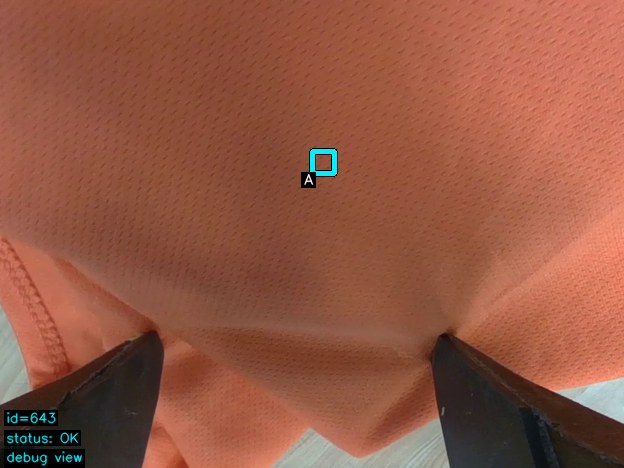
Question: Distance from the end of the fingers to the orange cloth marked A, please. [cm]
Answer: 5.8cm

